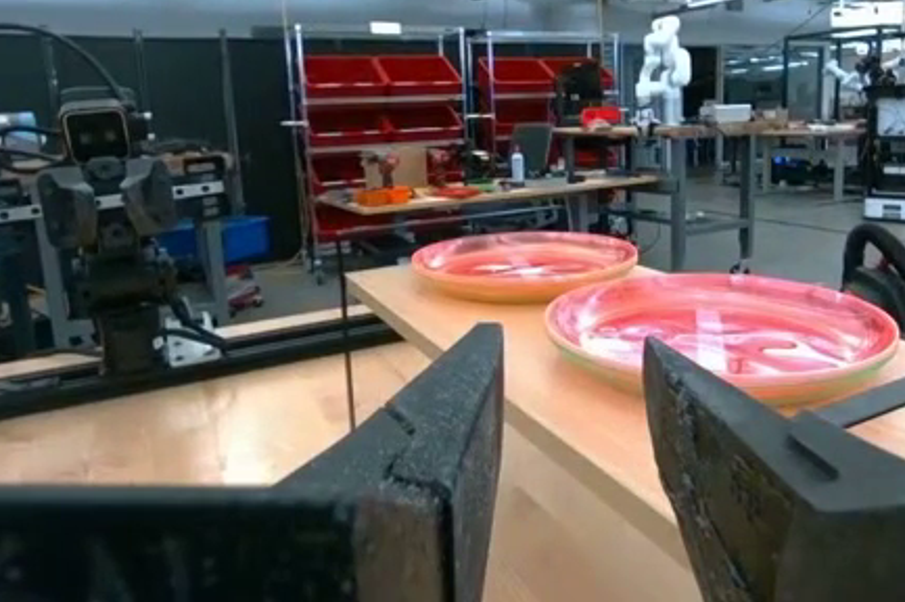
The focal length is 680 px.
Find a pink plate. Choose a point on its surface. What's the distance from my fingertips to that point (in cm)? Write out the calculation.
Where the fingertips would meet: at (564, 346), depth ≈ 10.9 cm
Pink plate: at (784, 335), depth ≈ 31.3 cm
Forward = object depth - fingertip depth = 31.3 - 10.9 = 20.4 cm
Right of the fingertips ≈ 12.3 cm
Down from the fingertips ≈ 3.0 cm
Total distance = √(forward² + right² + down²) = √(20.4² + 12.3² + 3.0²) = 24.0 cm
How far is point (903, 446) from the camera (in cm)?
21.5
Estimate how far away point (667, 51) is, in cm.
343.1
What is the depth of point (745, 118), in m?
3.871
